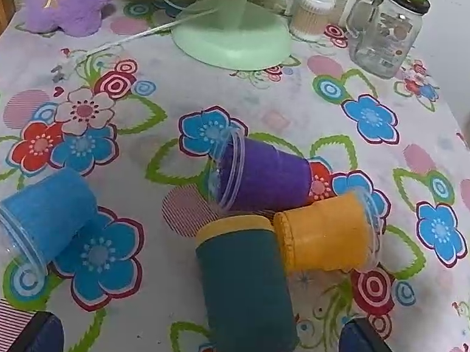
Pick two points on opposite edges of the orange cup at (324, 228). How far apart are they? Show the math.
Real size ≈ 6.3 cm
Edges: (316, 200), (337, 271)
Size in pixels = √((337 − 316)² + (271 − 200)²) = 74 px
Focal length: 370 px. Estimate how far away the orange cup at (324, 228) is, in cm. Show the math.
Depth = focal length × real size ÷ size in pixels = 370 × 6.3 ÷ 74 = 31.5 cm
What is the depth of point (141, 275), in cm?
31.9
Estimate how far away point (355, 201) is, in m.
0.294
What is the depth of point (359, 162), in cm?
40.6
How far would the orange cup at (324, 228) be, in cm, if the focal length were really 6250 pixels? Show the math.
Depth = focal length × real size ÷ size in pixels = 6250 × 6.3 ÷ 74 = 532.1 cm
